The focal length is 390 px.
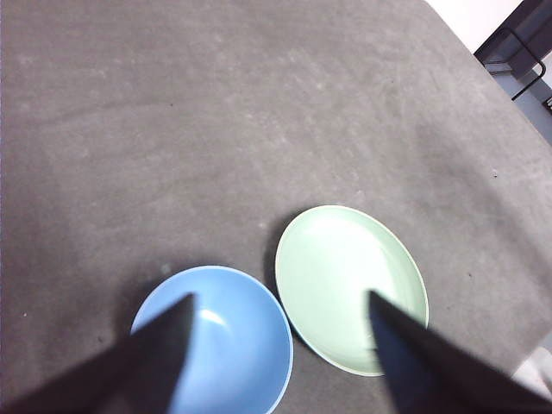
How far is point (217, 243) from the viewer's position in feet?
1.405

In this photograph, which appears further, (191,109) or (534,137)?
(534,137)

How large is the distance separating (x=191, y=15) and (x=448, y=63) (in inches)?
23.44

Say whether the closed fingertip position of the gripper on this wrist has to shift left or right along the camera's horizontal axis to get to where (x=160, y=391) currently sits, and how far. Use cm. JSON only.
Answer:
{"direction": "left", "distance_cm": 3.0}

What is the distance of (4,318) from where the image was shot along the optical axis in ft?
1.036

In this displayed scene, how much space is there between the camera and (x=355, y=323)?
0.442 metres

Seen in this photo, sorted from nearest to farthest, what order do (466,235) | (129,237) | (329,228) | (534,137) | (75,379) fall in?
(75,379), (129,237), (329,228), (466,235), (534,137)

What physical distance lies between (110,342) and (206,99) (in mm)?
330

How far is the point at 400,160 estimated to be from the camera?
0.641m

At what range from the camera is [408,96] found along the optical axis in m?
0.753

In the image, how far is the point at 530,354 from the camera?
534 mm

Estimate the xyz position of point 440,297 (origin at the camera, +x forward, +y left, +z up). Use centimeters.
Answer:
(52.2, -20.9, -12.0)

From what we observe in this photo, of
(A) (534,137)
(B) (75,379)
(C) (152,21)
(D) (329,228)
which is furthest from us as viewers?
(A) (534,137)

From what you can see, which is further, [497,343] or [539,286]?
[539,286]

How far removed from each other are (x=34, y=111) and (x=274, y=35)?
0.407 meters

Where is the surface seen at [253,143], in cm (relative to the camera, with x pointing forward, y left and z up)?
(52.6, 3.9, 8.6)

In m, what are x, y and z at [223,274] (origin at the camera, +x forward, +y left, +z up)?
(0.361, 0.054, -0.062)

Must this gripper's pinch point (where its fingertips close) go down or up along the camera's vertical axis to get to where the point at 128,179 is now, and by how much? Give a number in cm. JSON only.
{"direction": "up", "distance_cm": 5.9}

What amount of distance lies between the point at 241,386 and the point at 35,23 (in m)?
0.487

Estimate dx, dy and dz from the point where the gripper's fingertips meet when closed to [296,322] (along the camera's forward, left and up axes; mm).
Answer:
(283, -13, -90)

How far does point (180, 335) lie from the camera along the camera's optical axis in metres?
0.105

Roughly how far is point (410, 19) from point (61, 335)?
962 mm

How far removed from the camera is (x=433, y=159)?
0.679 metres

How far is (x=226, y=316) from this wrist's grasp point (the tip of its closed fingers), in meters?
0.273

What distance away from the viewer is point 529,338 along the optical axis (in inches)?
21.63

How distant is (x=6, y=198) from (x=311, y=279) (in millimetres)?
314
